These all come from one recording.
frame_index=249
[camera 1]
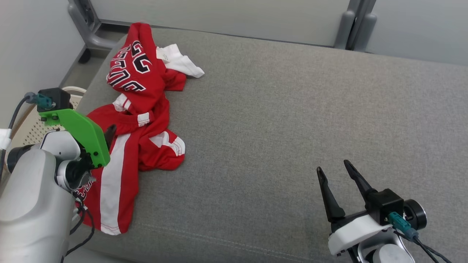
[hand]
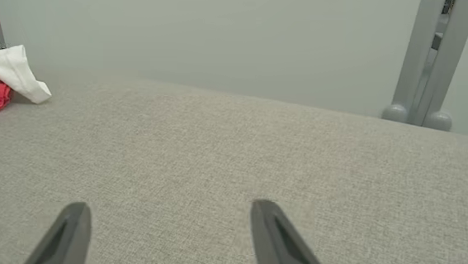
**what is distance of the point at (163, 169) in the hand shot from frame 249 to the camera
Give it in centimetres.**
32.4 cm

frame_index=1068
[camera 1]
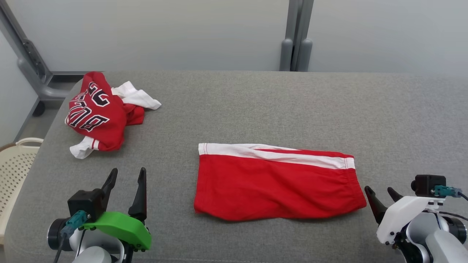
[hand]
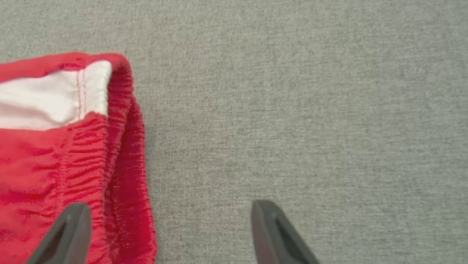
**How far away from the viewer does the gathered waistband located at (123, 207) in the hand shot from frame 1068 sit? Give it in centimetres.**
16.0 cm

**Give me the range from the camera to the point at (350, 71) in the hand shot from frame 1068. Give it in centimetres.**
21.5 cm

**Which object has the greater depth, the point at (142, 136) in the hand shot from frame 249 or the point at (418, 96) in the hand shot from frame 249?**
the point at (418, 96) in the hand shot from frame 249

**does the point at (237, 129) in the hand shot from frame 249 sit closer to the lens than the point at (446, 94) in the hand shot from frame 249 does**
yes

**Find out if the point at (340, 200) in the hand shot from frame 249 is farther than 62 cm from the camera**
no

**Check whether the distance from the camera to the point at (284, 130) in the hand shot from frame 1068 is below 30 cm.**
yes

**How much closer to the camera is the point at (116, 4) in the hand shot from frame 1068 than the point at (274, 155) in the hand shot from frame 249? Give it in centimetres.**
9.3 cm

